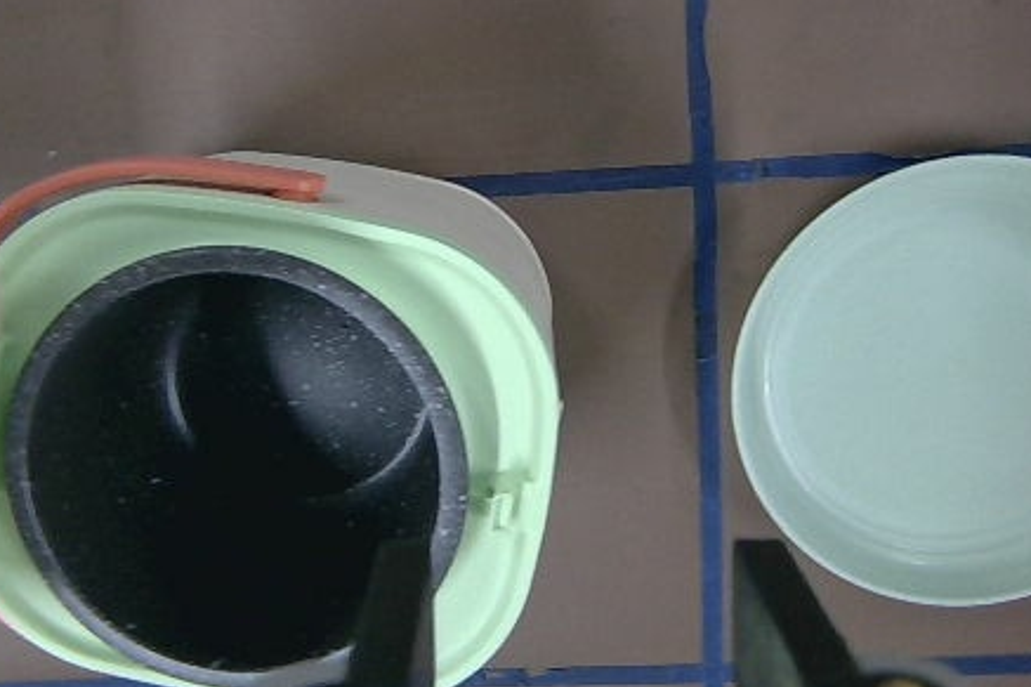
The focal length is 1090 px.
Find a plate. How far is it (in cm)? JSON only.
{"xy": [970, 378], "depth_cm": 47.6}
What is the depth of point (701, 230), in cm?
48.1
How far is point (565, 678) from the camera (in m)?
0.522
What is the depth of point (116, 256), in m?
0.326
